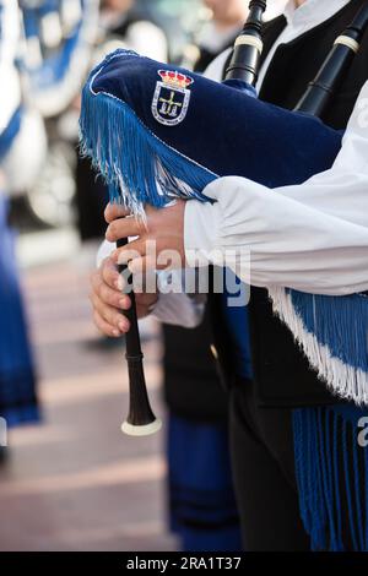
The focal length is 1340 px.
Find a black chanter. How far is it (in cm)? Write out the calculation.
Pixel: (136, 373)
Opposite edges: (124, 238), (141, 434)
Size in pixels = sqrt((141 - 124)**2 + (434 - 238)**2) = 197 px
Physical size ~ 23.0 cm
Distance from the camera = focal length * physical size / size in pixels = 1340 * 23.0 / 197 = 156.4 cm
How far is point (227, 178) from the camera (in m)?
1.45
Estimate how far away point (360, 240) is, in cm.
140.0
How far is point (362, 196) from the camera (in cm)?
141.3
